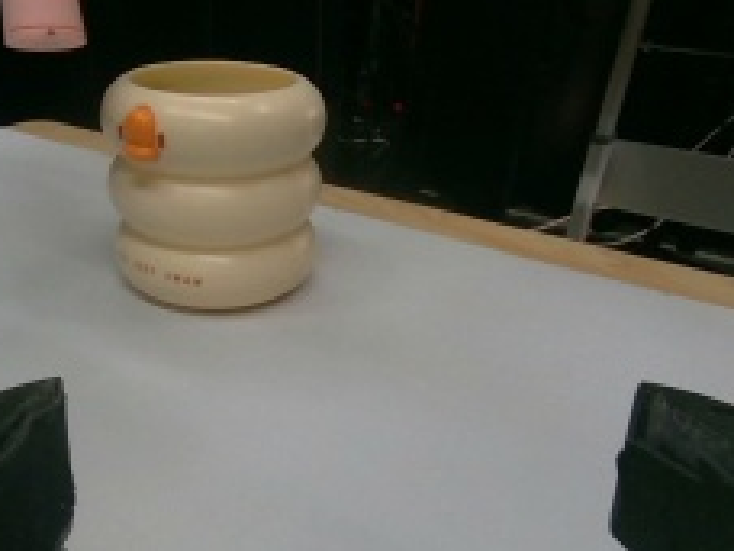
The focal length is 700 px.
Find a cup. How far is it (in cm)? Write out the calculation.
Location: (214, 182)
Endpoints: (111, 186), (320, 186)
Size in pixels = 320 - 111 = 209 px
Real size ~ 9.7 cm
Distance from the camera = focal length * real size / size in pixels = 700 * 9.7 / 209 = 32.5 cm
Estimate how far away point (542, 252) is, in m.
0.46
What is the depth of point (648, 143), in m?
1.65
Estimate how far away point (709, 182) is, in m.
1.47
